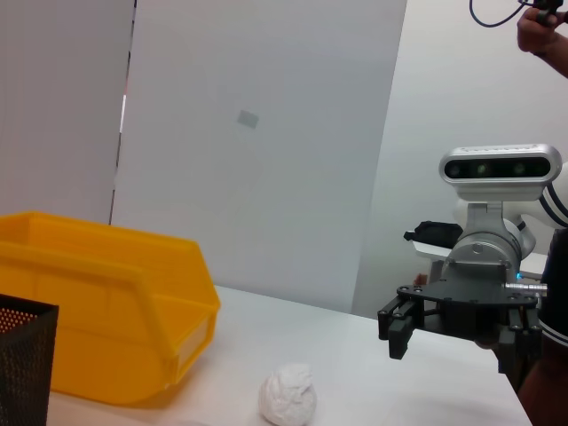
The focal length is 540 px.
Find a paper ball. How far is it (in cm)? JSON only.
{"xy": [288, 394], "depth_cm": 47.9}
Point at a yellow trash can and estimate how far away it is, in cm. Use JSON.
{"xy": [107, 311], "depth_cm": 43.2}
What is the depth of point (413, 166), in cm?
281.0
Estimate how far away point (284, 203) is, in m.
0.843
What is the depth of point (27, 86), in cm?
63.3
